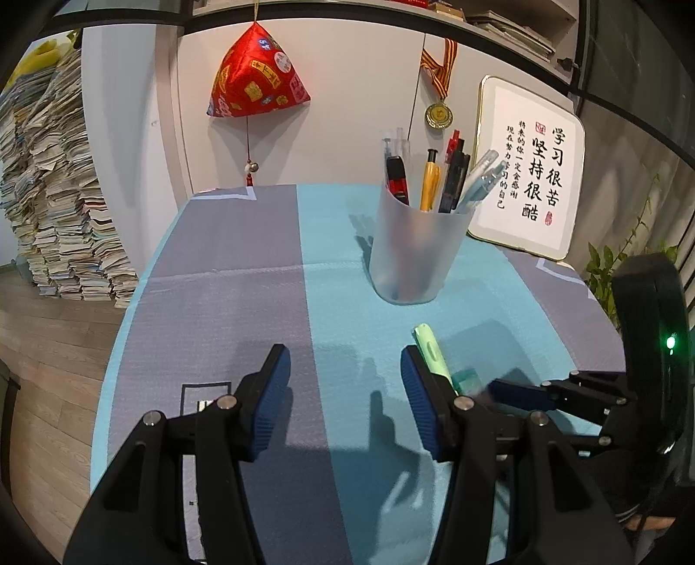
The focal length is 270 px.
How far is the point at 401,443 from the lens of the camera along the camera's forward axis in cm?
14.8

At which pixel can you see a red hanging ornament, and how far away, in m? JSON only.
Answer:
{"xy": [256, 82], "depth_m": 0.309}

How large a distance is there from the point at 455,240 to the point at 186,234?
0.292 metres

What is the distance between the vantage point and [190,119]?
1.401 ft

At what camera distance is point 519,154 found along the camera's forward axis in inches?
10.87

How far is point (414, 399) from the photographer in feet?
0.315

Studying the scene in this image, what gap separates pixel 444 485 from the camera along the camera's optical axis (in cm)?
12.6

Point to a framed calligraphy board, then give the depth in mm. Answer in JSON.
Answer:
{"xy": [527, 183], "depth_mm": 287}

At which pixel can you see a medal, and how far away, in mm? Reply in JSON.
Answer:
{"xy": [439, 113], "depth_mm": 487}

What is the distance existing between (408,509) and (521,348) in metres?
0.174

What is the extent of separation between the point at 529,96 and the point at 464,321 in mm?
338

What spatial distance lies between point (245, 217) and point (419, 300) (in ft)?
0.752

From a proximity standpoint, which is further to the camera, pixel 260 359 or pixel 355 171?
pixel 355 171

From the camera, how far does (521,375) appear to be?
0.611ft

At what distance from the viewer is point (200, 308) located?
0.205m

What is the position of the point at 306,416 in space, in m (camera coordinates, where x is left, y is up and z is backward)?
(0.028, -0.086, -0.157)

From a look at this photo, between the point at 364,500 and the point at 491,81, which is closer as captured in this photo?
the point at 364,500

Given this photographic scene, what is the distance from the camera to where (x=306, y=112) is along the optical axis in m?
0.474

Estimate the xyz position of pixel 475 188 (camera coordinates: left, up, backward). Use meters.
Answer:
(-0.091, 0.068, -0.166)

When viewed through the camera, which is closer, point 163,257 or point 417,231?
point 417,231
